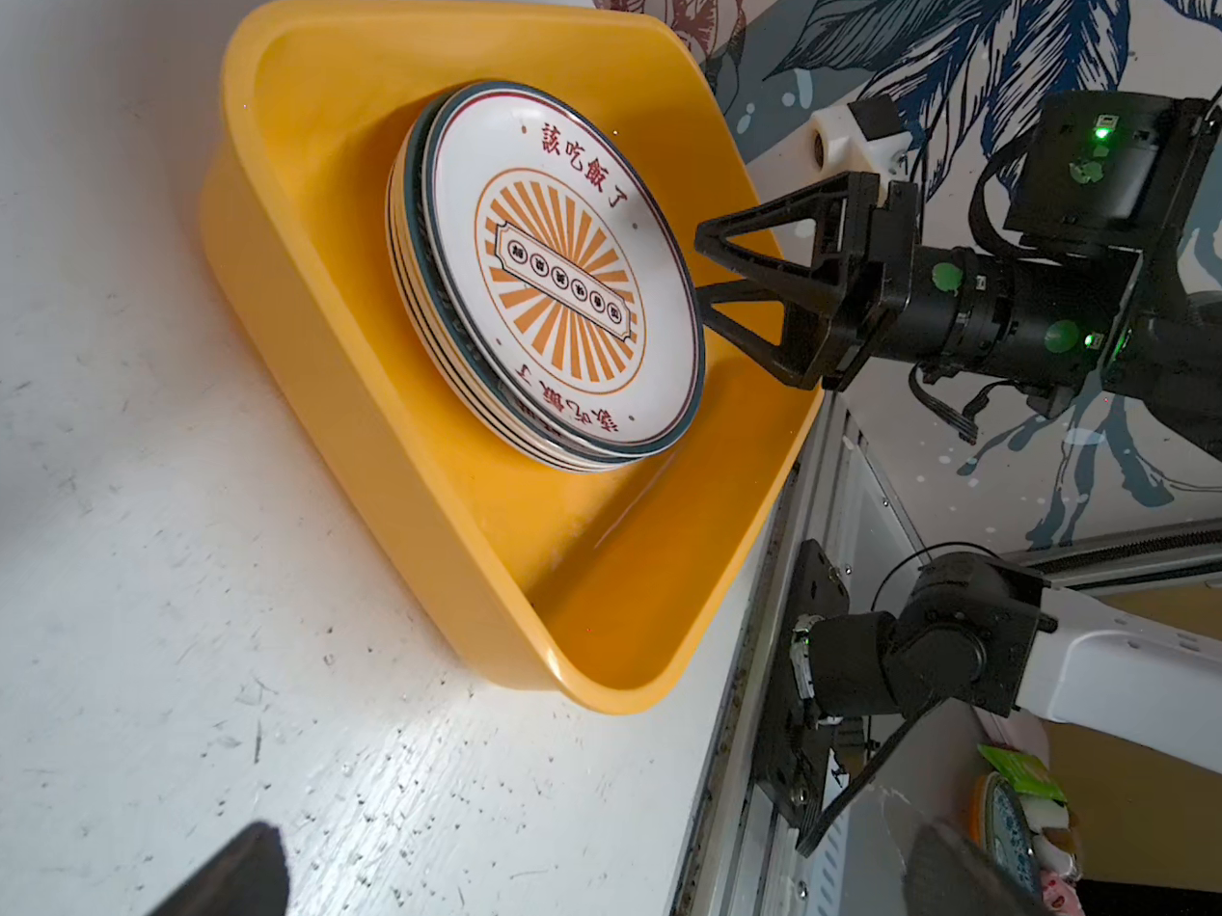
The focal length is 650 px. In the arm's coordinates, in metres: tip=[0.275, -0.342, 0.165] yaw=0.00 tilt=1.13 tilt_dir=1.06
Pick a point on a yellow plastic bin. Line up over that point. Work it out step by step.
Yellow plastic bin: at (570, 577)
Where the gripper would land: (212, 836)
Error right in the picture ~ 0.139 m
Error up in the picture ~ 0.102 m
Picture right, in the arm's axes = (cos(yaw), sin(yaw)) = (cos(0.00), sin(0.00)) = (1.000, 0.000)
Picture up, in the arm's axes = (-sin(yaw), cos(yaw)) = (0.000, 1.000)
Move = error right * picture right + error up * picture up = 0.139 * (1.000, 0.000) + 0.102 * (0.000, 1.000) = (0.139, 0.102) m
Goal = tip + move = (0.275, -0.342) + (0.139, 0.102) = (0.414, -0.240) m
Distance to move = sqrt(0.139**2 + 0.102**2) = 0.172 m
Lined up to begin with (within 0.02 m)? 0.172 >= 0.02, so no
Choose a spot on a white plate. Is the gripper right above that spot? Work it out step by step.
White plate: at (556, 252)
Where the gripper would land: (212, 836)
Error right in the picture ~ 0.091 m
Error up in the picture ~ 0.239 m
Picture right, in the arm's axes = (cos(yaw), sin(yaw)) = (cos(0.00), sin(0.00)) = (1.000, 0.000)
Picture up, in the arm's axes = (-sin(yaw), cos(yaw)) = (0.000, 1.000)
Move = error right * picture right + error up * picture up = 0.091 * (1.000, 0.000) + 0.239 * (0.000, 1.000) = (0.091, 0.239) m
Goal = tip + move = (0.275, -0.342) + (0.091, 0.239) = (0.366, -0.103) m
Distance to move = sqrt(0.091**2 + 0.239**2) = 0.256 m
Lined up (within 0.02 m)? 0.256 >= 0.02, so no
